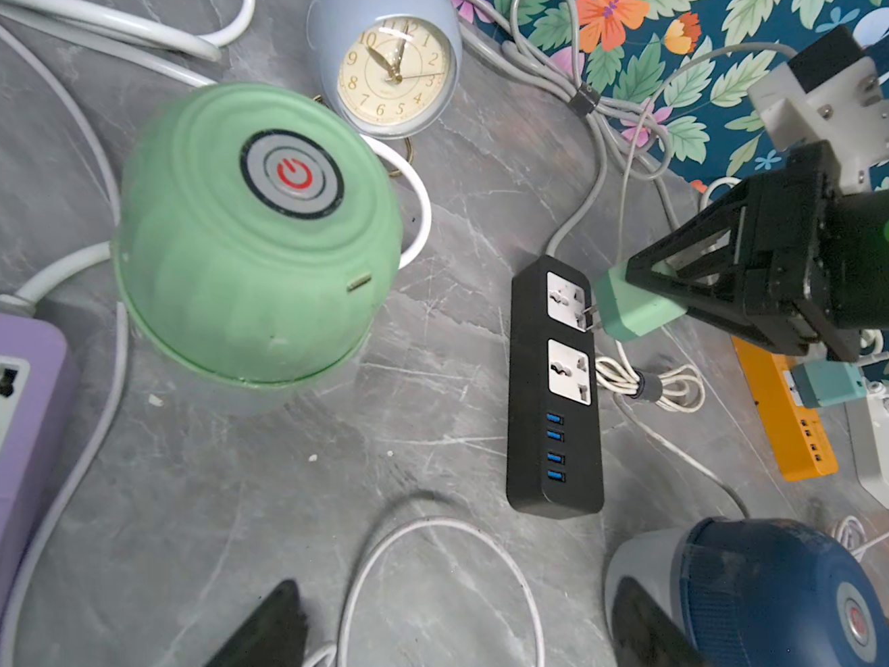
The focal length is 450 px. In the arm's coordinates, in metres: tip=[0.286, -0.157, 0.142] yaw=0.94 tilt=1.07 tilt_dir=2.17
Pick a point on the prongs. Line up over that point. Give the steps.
Prongs: pixel (589, 314)
Going straight down, the gripper lands at: (304, 607)
Gap right in the image ≈ 0.156 m
Gap up in the image ≈ 0.167 m
Image right, in the arm's axes = (cos(yaw), sin(yaw)) = (cos(0.94), sin(0.94)) = (0.590, 0.808)
Image up, in the arm's axes = (-sin(yaw), cos(yaw)) = (-0.808, 0.590)
Move = gap right × image right + gap up × image up = 0.156 × (0.590, 0.808) + 0.167 × (-0.808, 0.590) = (-0.043, 0.225) m
Goal = tip + move = (0.286, -0.157) + (-0.043, 0.225) = (0.243, 0.068) m
Length of the move = √((-0.043)² + 0.225²) = 0.229 m
Lined up to begin with (within 0.02 m)? 0.229 ≥ 0.02, so no
